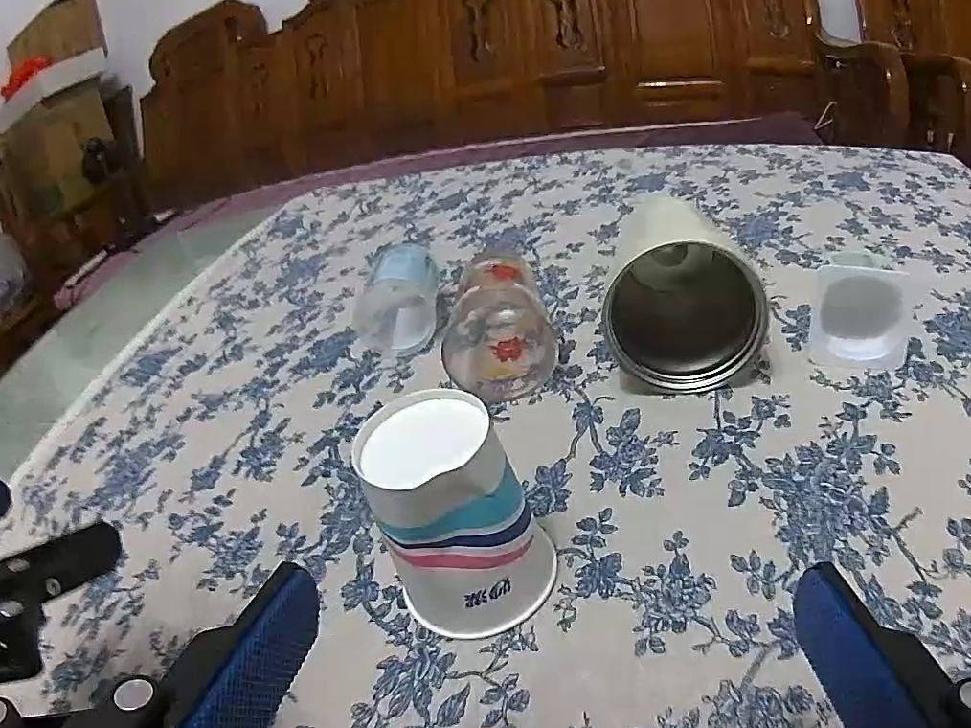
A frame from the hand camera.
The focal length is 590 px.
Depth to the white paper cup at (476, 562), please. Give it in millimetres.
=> ~211 mm
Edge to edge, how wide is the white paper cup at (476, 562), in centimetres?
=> ~5 cm
